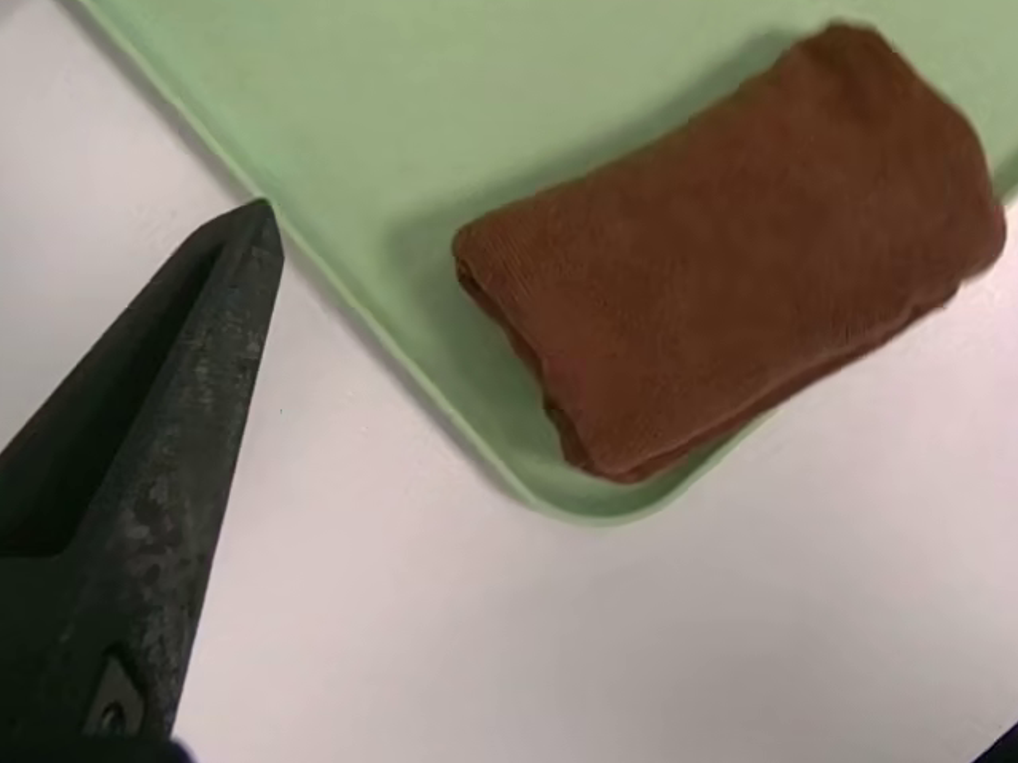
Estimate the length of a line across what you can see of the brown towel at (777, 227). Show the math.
Actual span ≈ 12.8 cm
Endpoints: (530, 367), (966, 121)
Apparent span = √((966 − 530)² + (367 − 121)²) = 501 px
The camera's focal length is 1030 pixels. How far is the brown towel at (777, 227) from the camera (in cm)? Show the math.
Distance = focal length × actual span ÷ apparent span = 1030 × 12.8 ÷ 501 = 26.3 cm
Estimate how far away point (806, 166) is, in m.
0.254
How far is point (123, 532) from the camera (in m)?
0.078
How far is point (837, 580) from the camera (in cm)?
32.0
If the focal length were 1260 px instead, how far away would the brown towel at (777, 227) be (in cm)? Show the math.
Distance = focal length × actual span ÷ apparent span = 1260 × 12.8 ÷ 501 = 32.2 cm
